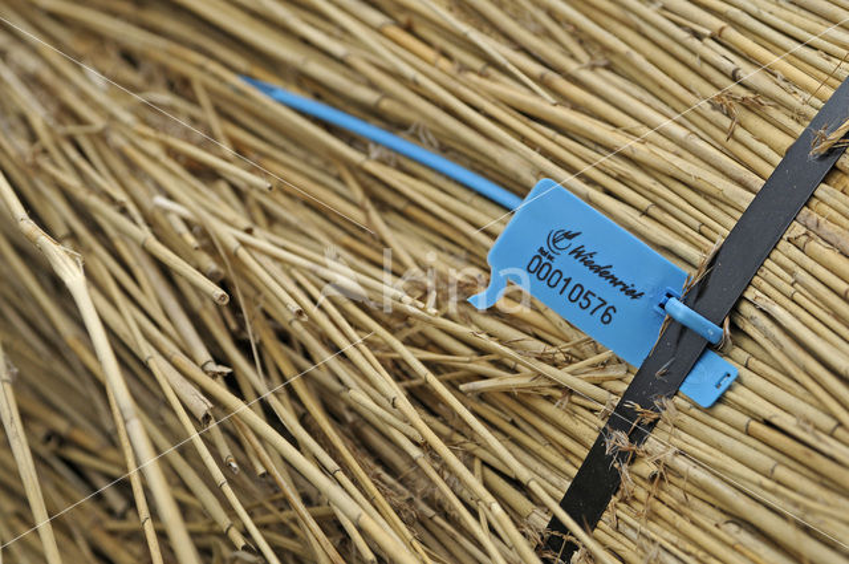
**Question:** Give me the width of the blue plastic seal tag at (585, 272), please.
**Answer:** 2.8 cm

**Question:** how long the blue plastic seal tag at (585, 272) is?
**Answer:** 7.2 cm

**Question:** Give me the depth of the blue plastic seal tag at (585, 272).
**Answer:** 32.3 cm

